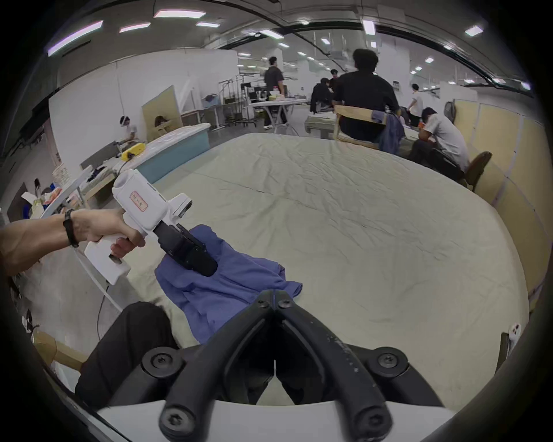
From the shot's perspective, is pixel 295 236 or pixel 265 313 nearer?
pixel 265 313

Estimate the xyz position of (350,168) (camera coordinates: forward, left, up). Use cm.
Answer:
(61.1, -30.6, 21.8)

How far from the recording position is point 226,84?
158.33 inches

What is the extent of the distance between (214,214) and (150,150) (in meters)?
0.598

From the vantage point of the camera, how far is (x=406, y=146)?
1.309 m

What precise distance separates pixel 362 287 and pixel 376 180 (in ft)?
1.485

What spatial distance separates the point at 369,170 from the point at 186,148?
0.933 m

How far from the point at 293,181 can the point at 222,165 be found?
0.364m

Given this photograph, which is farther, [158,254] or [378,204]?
[378,204]

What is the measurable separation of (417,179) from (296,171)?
58.2 centimetres

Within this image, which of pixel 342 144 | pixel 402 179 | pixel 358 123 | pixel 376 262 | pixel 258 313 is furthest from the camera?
pixel 358 123

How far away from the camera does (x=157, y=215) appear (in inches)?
7.95

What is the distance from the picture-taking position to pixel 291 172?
1.968 ft

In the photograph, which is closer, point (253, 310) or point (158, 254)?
point (253, 310)

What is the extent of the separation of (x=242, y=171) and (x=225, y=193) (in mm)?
158

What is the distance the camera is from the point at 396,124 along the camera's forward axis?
0.861 metres

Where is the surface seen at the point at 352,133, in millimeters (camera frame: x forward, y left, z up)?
(1144, -630, 732)

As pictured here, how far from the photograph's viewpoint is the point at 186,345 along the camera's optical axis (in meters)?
0.211

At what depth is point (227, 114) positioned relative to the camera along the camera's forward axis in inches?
178.35

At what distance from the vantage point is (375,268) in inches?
11.60

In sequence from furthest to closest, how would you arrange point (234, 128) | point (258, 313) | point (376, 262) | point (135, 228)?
point (234, 128) → point (376, 262) → point (135, 228) → point (258, 313)

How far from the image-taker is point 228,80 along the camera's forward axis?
3793mm

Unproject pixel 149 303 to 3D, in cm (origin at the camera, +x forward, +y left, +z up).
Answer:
(25.0, 27.2, -17.6)
